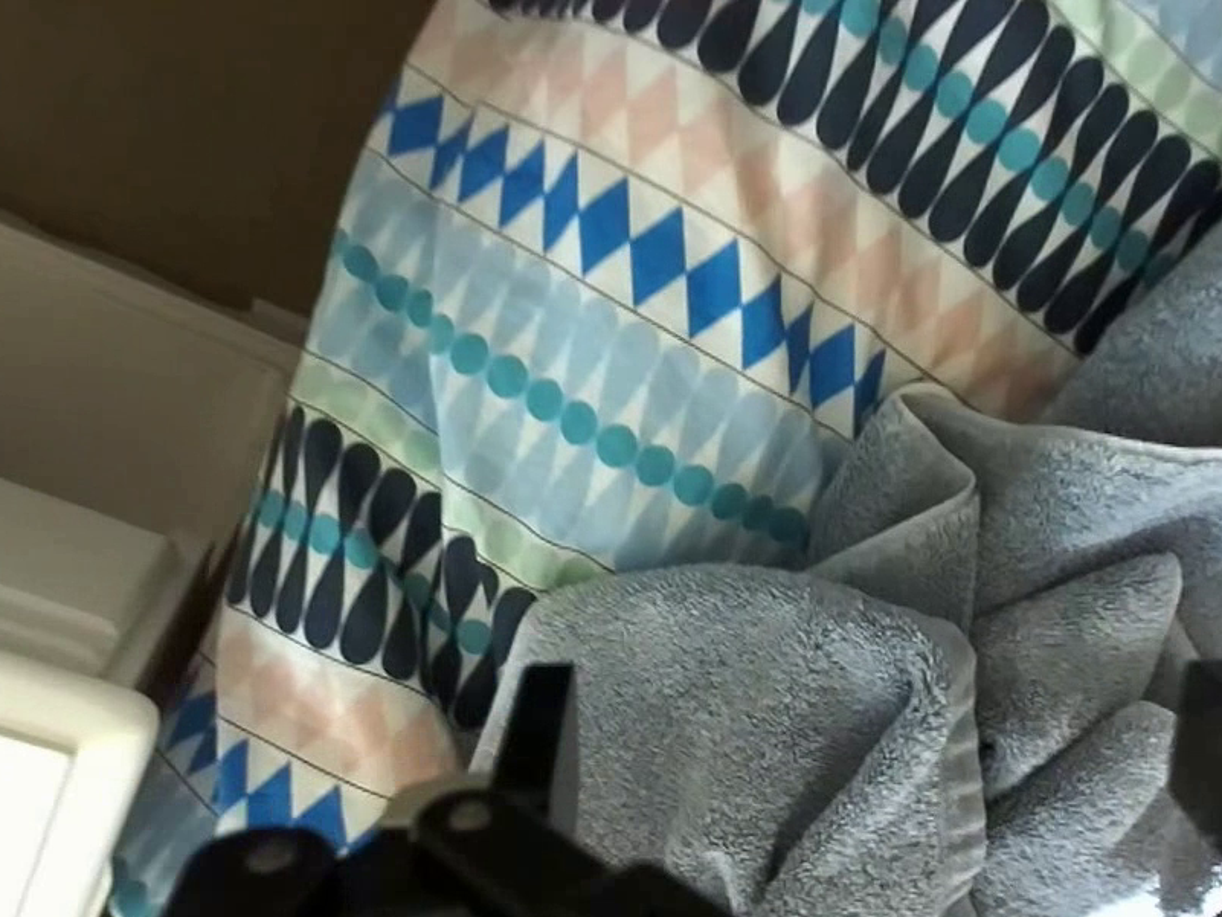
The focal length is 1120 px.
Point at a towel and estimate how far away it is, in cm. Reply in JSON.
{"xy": [877, 722], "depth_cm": 43.6}
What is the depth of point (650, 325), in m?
0.43
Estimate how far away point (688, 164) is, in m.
0.43
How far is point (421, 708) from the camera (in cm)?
47.0
